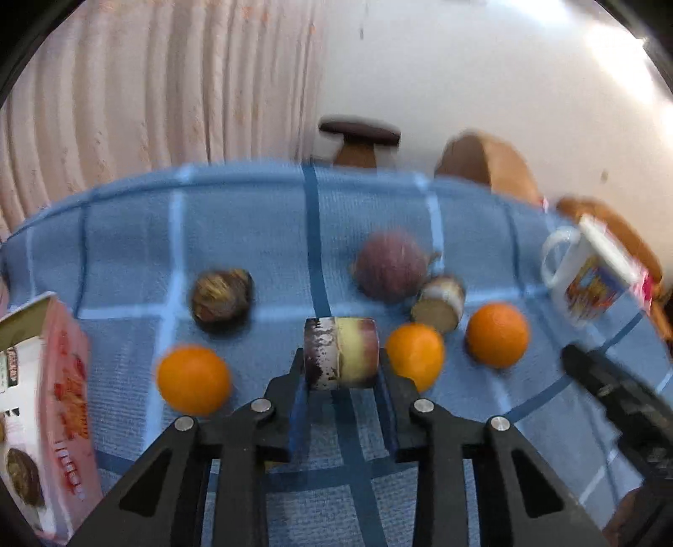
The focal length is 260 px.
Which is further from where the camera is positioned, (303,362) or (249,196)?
(249,196)

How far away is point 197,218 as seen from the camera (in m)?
0.165

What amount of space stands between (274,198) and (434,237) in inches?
5.29

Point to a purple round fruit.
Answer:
[390,267]

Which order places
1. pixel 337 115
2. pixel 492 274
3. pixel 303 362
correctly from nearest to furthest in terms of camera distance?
1. pixel 303 362
2. pixel 492 274
3. pixel 337 115

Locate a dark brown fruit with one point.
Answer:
[222, 300]

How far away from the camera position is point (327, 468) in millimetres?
104

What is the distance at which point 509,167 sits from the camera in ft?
2.923

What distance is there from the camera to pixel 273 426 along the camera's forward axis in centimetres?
7.3

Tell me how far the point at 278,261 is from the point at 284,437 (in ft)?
0.440

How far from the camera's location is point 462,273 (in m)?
0.214

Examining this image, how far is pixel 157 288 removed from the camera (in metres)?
0.155

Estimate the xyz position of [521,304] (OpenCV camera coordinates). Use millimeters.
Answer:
(181, 14, 210)

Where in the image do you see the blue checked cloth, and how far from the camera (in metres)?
(252, 235), 0.176 metres

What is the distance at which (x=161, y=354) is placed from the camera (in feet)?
0.409

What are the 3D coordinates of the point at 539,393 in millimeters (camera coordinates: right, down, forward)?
(152, 78, 141)

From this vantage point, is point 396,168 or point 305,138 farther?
point 396,168

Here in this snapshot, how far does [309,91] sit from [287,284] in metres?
2.201

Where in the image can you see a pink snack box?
[46,404]

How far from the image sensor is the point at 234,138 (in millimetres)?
1202

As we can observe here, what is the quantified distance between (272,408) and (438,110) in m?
2.417
